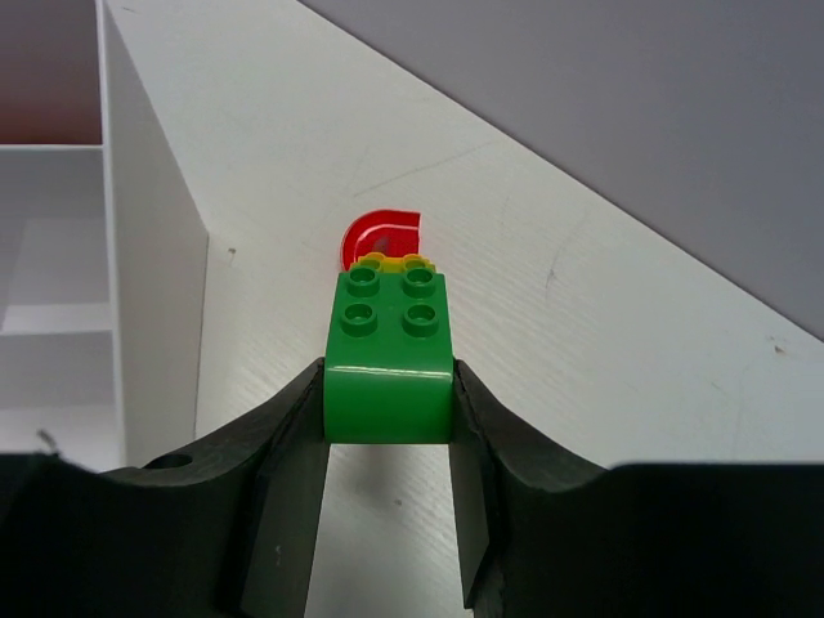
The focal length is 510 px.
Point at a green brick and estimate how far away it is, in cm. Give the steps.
Position in the image: (388, 370)
Edges: (326, 355), (452, 355)
Size in pixels = 452 - 326 = 126 px
Actual size ≈ 3.2 cm
Depth = focal length × actual size / size in pixels = 510 × 3.2 / 126 = 13.0 cm
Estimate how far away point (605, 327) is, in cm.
27.3
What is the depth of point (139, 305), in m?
0.167
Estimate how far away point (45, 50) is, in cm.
16.2
